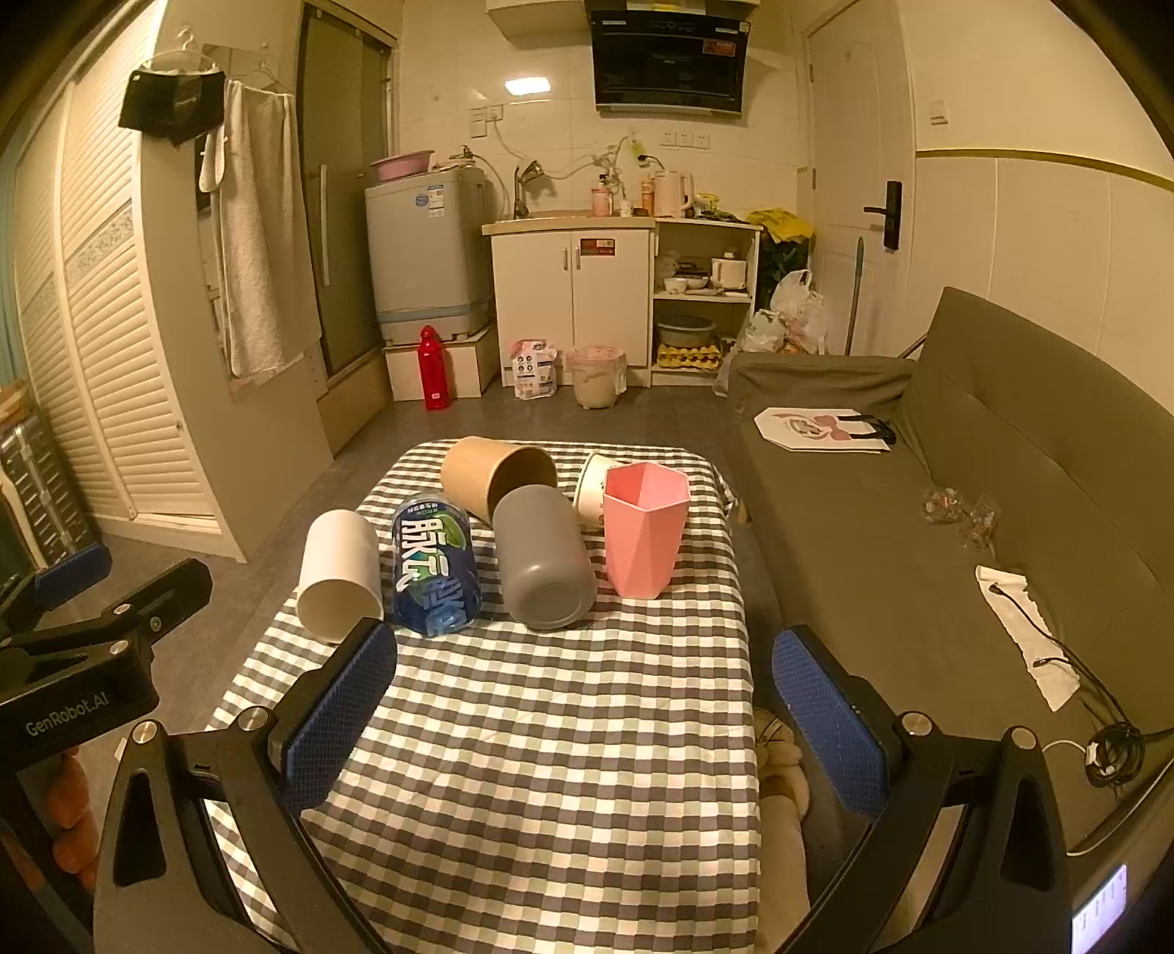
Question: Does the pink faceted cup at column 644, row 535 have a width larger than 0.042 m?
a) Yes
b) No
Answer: a

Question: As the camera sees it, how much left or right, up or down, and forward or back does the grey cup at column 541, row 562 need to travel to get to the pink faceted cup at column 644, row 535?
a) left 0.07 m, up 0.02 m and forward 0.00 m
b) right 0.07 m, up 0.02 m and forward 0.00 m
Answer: b

